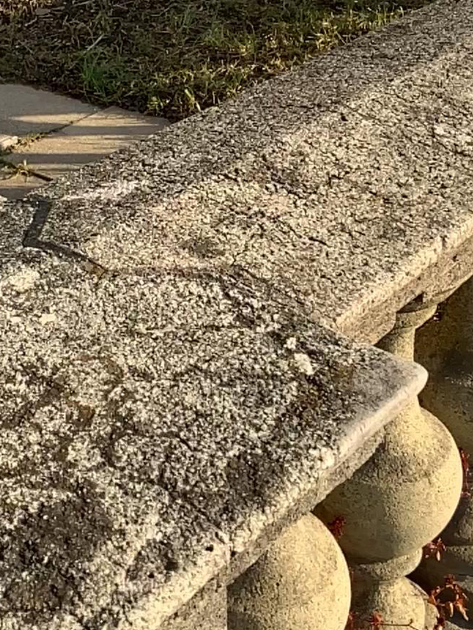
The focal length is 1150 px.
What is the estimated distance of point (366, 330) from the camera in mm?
904

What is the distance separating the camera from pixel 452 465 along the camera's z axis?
1615 millimetres

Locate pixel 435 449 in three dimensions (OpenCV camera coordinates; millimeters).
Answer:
(259, 173, 1554)

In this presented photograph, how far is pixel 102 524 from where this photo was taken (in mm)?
656

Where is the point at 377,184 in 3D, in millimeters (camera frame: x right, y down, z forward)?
(124, -116, 1024)

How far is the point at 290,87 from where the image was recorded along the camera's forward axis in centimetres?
118

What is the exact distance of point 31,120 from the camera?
3072 millimetres

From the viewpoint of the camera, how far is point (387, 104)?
45.9 inches

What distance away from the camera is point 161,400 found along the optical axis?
0.75 metres

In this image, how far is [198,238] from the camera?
36.5 inches

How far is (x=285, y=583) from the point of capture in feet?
4.13

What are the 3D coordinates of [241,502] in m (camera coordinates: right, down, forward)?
(0.00, 0.11, 0.68)
